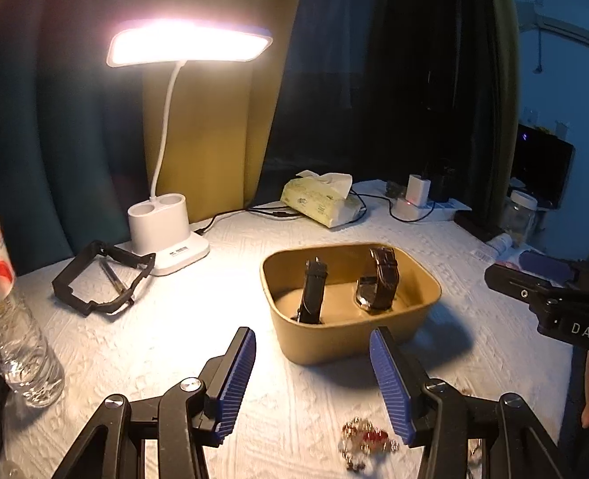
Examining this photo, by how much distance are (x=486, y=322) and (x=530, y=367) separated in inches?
3.33

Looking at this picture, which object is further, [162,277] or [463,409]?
[162,277]

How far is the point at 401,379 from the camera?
0.07m

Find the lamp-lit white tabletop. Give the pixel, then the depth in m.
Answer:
(271, 459), 0.139 m

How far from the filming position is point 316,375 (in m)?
0.21

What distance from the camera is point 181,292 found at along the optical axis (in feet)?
0.96

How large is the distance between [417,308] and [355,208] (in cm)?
28.8

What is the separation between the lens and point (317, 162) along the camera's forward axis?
2.082 feet

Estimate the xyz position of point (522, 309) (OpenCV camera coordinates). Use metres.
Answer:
(0.321, 0.093, 0.276)

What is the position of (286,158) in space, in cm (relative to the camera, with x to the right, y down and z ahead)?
(-1.9, -18.2, 59.4)

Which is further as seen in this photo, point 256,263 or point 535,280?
point 256,263

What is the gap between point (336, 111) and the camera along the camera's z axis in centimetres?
62.6

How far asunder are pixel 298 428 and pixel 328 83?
2.219 ft

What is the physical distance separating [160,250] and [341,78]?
0.59 meters

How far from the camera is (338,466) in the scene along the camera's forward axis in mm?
135

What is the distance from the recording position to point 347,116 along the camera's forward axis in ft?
2.13

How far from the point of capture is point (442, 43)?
0.77 m

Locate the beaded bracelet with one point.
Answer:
(367, 443)
